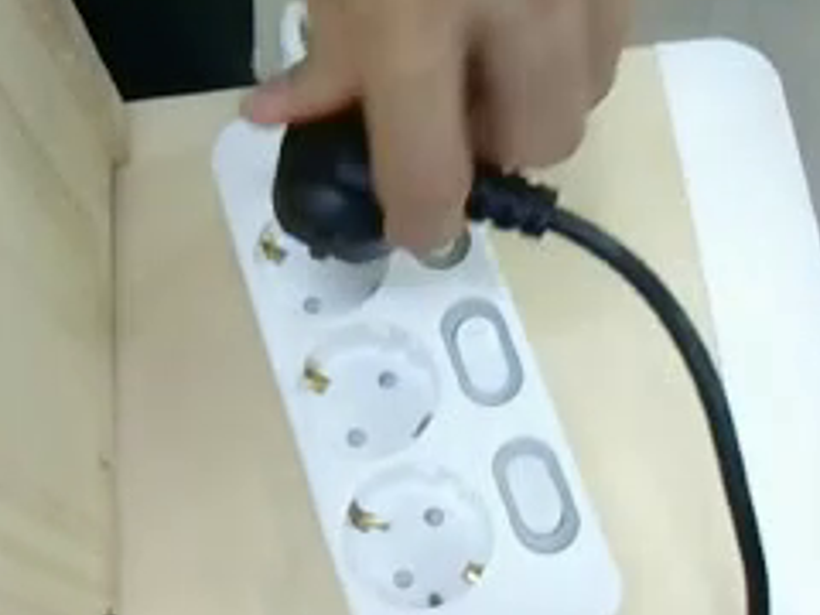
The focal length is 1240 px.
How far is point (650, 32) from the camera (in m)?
1.537
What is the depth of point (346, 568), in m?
0.313
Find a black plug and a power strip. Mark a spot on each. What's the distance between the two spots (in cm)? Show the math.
Black plug: pixel (336, 193), depth ≈ 27.1 cm
Power strip: pixel (425, 439), depth ≈ 32.4 cm
Difference across the image ≈ 6.2 cm
Depth difference = 32.4 - 27.1 = 5.3 cm
Straight-line distance = √(difference across the image² + depth difference²) = √(6.2² + 5.3²) = 8.2 cm
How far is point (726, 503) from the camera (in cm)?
35.4
